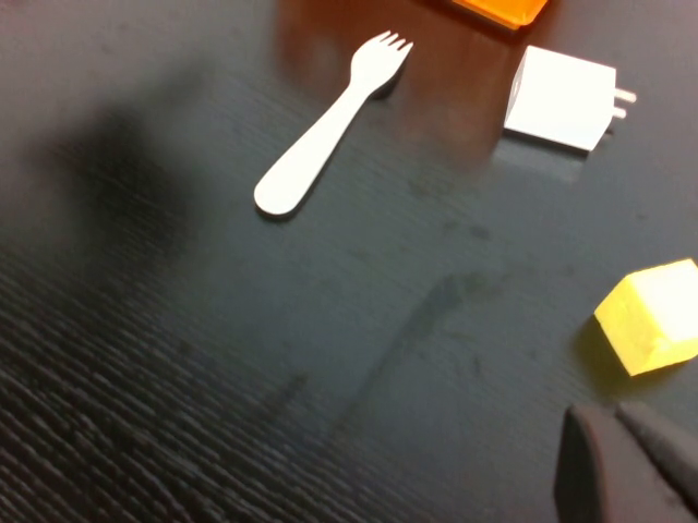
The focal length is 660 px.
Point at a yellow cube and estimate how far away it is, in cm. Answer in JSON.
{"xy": [653, 316], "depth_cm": 29.0}
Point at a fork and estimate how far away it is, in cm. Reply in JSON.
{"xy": [328, 131], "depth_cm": 36.8}
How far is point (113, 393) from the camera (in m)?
0.28
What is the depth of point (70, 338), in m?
0.29
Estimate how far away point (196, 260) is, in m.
0.32
